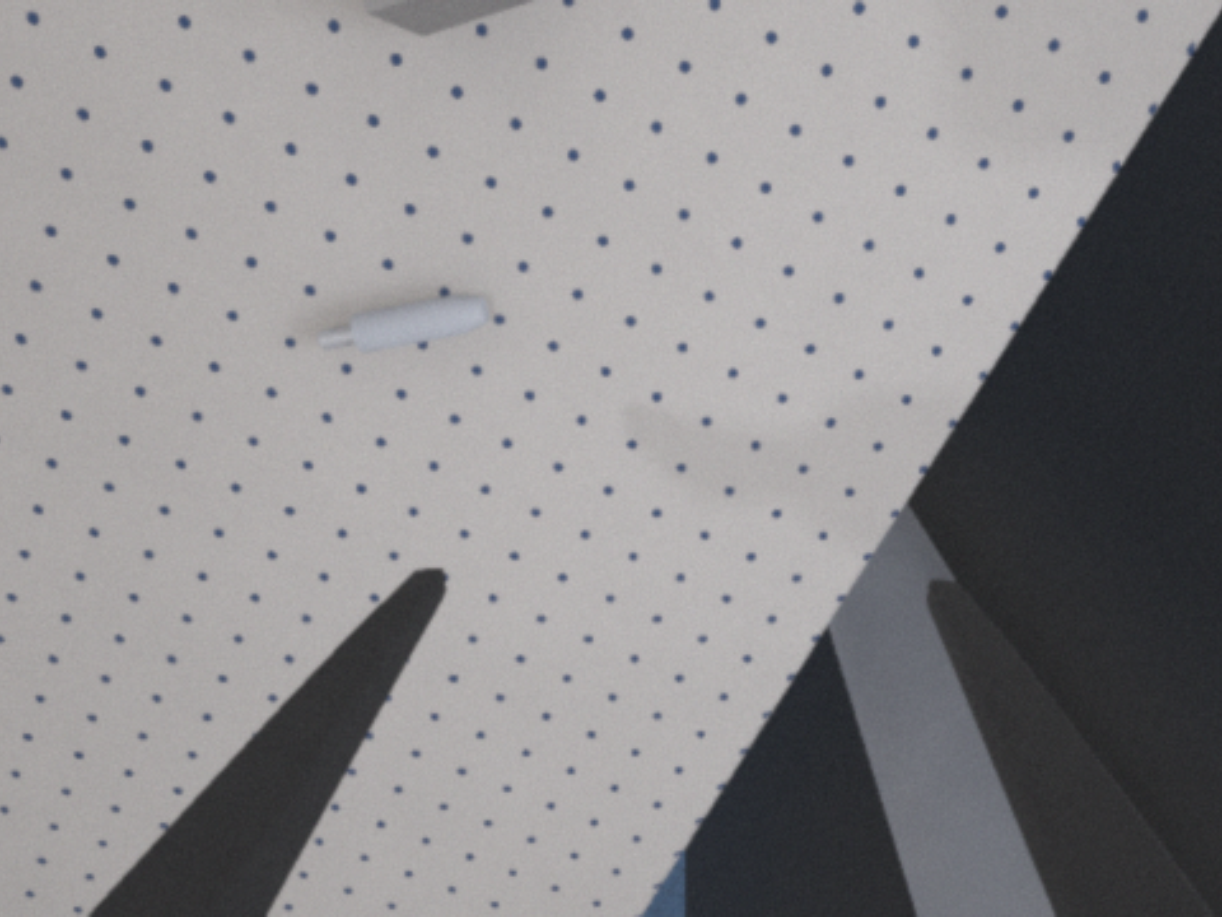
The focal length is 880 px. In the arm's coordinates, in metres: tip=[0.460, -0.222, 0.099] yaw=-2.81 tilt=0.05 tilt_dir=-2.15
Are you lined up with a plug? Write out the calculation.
Plug: at (408, 324)
Spot straight below the gripper: (684, 396)
Error right in the image: about -0.073 m
Error up in the image: about 0.021 m
Image right, in the arm's axes = (cos(yaw), sin(yaw)) = (cos(-2.81), sin(-2.81)) = (-0.946, -0.326)
Image up, in the arm's axes = (-sin(yaw), cos(yaw)) = (0.326, -0.946)
Move = error right * image right + error up * image up = -0.073 * (-0.946, -0.326) + 0.021 * (0.326, -0.946) = (0.076, 0.004) m
Target = tip + move = (0.460, -0.222) + (0.076, 0.004) = (0.536, -0.218) m
Length of the move = sqrt(0.076^2 + 0.004^2) = 0.076 m
Lined up (within 0.02 m)? 0.076 >= 0.02, so no
